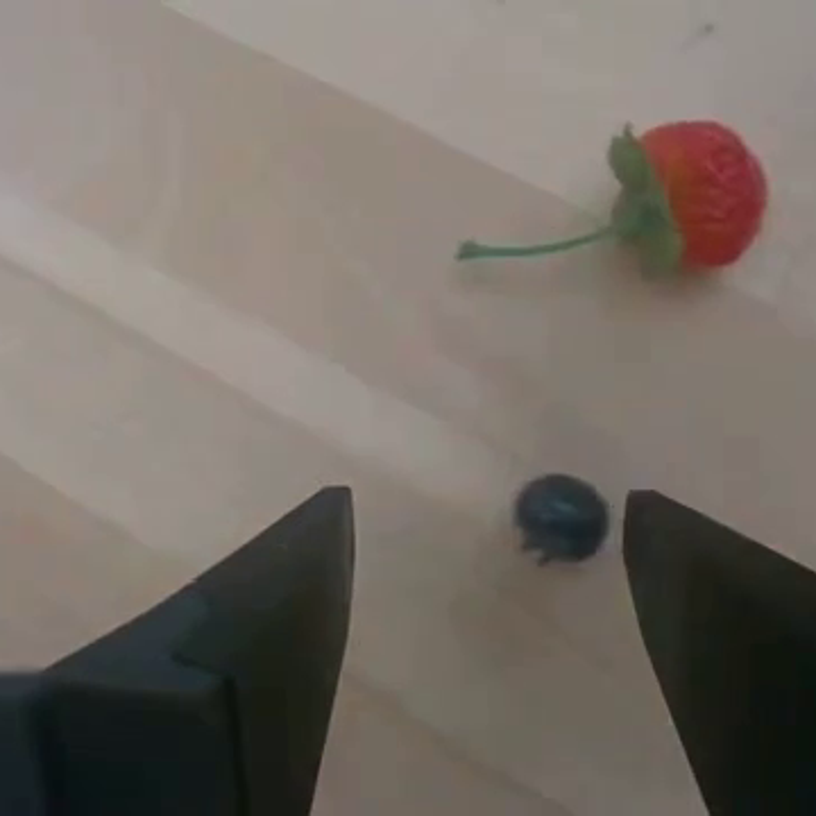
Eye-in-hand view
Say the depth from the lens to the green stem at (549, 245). 13.7 cm
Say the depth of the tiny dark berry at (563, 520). 12.2 cm
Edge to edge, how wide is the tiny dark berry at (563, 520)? 1.6 cm
